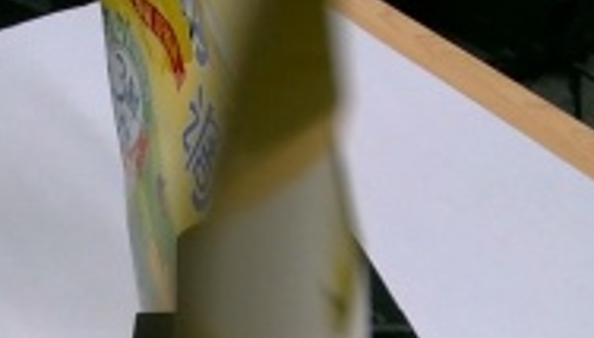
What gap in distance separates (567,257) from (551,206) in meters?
0.044

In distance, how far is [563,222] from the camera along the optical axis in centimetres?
46.0

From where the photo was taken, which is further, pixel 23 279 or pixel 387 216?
pixel 387 216

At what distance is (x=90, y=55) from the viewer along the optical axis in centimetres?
55.1

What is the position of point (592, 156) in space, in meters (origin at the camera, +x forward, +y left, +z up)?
(0.539, -0.213, 0.008)

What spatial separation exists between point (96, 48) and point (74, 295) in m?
0.255

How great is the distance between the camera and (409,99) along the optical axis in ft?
1.789

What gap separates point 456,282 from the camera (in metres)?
0.412

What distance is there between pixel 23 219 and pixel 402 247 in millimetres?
235

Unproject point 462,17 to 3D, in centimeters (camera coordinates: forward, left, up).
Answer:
(175.3, -38.8, 36.0)

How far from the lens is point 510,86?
23.60 inches

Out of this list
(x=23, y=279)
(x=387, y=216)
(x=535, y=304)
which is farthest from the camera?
(x=387, y=216)

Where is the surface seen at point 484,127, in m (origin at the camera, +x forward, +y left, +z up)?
(0.529, -0.134, 0.029)

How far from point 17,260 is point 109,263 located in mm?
54

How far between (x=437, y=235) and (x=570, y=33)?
1475 millimetres

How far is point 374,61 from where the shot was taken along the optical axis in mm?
581

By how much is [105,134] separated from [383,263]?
0.213 meters

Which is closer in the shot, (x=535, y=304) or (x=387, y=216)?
(x=535, y=304)

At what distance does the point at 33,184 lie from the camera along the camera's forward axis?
43.3 cm

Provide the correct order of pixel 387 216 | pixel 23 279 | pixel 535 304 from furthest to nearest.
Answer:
1. pixel 387 216
2. pixel 535 304
3. pixel 23 279

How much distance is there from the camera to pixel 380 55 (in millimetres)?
590

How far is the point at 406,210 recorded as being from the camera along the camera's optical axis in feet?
1.488
